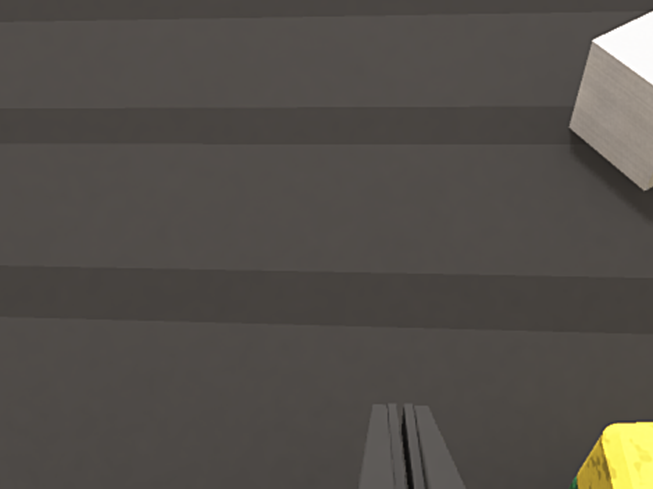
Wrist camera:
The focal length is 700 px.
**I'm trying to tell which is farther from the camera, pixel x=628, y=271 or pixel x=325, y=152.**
Looking at pixel x=628, y=271 and pixel x=325, y=152, the one further back is pixel x=325, y=152.

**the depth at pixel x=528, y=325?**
The distance between the lens and pixel x=528, y=325 is 14.4 centimetres.

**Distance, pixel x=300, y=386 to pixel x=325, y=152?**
The estimated distance from pixel x=325, y=152 to pixel x=300, y=386 is 6.6 centimetres.

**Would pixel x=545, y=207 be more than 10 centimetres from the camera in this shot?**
Yes.

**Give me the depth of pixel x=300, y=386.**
Pixel x=300, y=386 has a depth from the camera of 13.9 centimetres.

